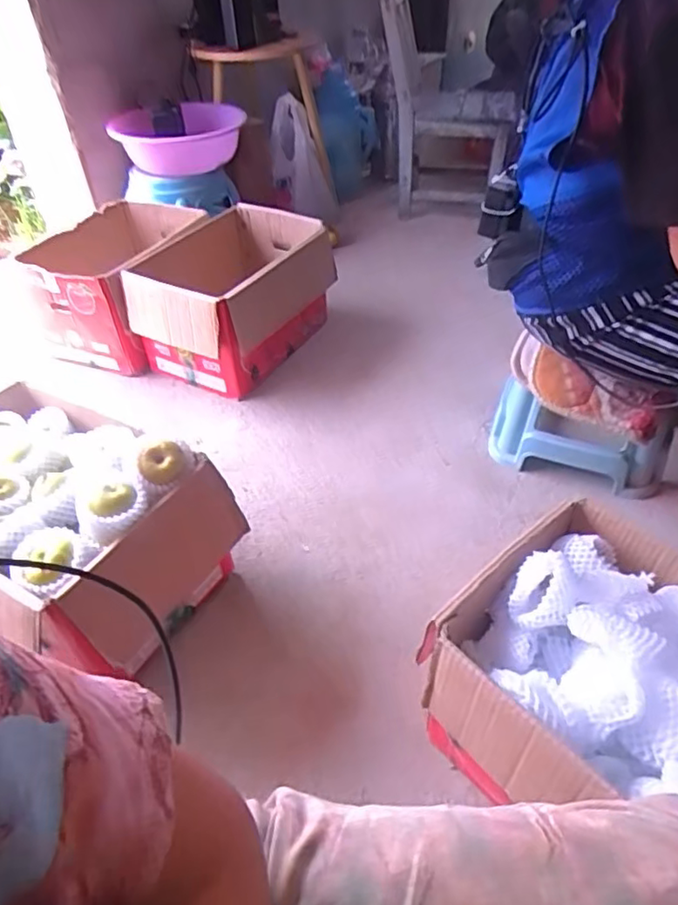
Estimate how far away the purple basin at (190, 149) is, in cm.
149.7
